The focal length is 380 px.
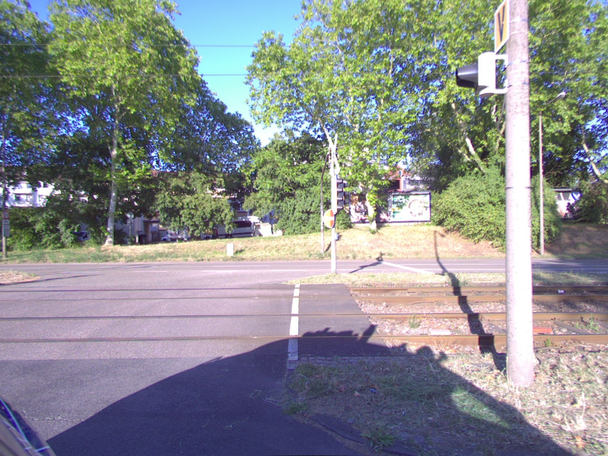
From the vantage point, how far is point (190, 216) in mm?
33011

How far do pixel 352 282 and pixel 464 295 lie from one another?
118 inches

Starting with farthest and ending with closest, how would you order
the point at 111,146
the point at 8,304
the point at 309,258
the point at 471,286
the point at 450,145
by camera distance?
the point at 450,145 > the point at 111,146 > the point at 309,258 > the point at 471,286 > the point at 8,304

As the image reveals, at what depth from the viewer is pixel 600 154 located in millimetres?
33860

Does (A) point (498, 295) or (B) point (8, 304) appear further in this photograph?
(A) point (498, 295)

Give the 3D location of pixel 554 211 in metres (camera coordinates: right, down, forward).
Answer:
(18.33, -1.14, 27.32)

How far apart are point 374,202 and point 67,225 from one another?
1051 inches

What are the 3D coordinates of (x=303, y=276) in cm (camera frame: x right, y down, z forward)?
(-3, 172, 1378)

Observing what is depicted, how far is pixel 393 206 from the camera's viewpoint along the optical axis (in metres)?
35.8

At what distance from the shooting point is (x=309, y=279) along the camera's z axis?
11847mm

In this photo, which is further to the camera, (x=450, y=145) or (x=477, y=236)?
(x=450, y=145)

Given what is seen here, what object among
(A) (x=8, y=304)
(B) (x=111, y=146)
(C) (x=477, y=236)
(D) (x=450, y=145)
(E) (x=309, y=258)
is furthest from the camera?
(D) (x=450, y=145)

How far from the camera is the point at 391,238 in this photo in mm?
29550

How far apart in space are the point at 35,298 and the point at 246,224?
3546 centimetres

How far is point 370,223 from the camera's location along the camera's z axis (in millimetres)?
35688

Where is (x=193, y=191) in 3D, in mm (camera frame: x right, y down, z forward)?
(-10426, -3389, 36261)

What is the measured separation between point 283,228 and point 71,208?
1804 cm

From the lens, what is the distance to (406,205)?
3574cm

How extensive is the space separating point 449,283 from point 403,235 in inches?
781

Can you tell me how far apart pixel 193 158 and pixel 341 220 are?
1486cm

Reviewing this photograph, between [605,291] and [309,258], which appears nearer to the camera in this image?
[605,291]

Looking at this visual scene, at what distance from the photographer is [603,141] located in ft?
111

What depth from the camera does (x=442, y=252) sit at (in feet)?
89.7
